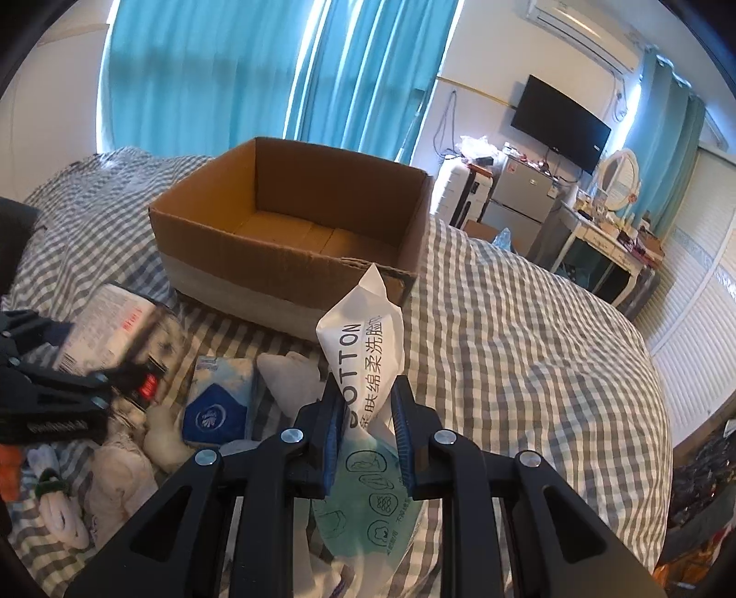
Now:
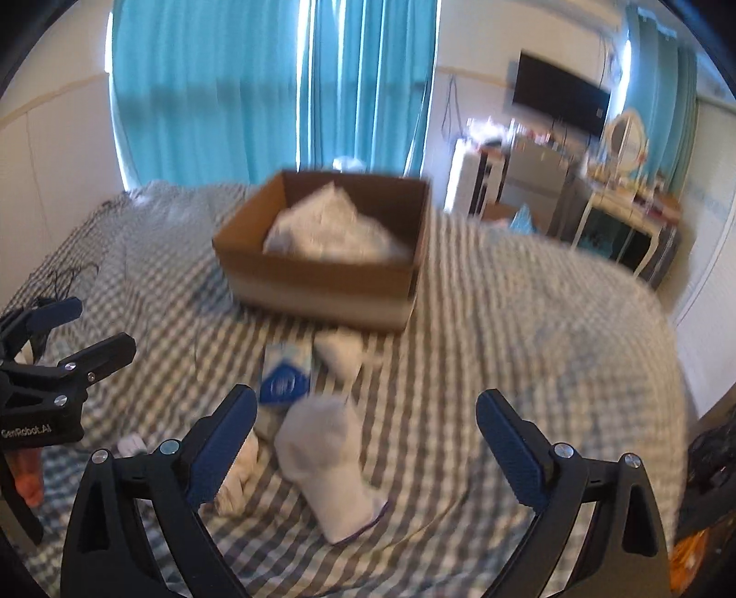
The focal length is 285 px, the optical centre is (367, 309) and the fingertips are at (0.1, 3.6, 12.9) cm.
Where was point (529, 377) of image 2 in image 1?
[521, 427]
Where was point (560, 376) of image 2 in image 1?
[554, 427]
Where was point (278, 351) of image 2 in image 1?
[211, 368]
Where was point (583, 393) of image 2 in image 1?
[580, 450]
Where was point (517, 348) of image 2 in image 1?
[509, 391]
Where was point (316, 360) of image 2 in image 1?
[258, 386]
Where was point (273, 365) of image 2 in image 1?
[203, 386]
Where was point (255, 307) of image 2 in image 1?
[193, 303]
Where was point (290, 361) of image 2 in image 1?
[224, 383]
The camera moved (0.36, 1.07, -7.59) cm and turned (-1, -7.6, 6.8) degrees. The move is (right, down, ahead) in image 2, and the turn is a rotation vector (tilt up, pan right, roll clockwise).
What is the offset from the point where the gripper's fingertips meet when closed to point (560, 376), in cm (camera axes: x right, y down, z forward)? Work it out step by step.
In image 1: (554, 427)
Lens distortion: too large to triangulate
Depth ≈ 26.2 cm
Right of the camera ≈ 21.8 cm
Down from the camera ≈ 7.6 cm
From the fingertips = (right, down, depth) - fingertips = (21.8, 7.6, 26.2) - (0.1, 3.6, 12.9) = (21.7, 4.0, 13.3) cm
Would the fingertips close on that exact spot? no
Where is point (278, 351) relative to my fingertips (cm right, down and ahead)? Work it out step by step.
In image 1: (211, 368)
Lens distortion: too large to triangulate
Depth ≈ 28.4 cm
Right of the camera ≈ -9.2 cm
Down from the camera ≈ 4.4 cm
From the fingertips = (right, down, depth) - fingertips = (-9.2, 4.4, 28.4) - (0.1, 3.6, 12.9) = (-9.3, 0.8, 15.5) cm
Would the fingertips close on that exact spot? no
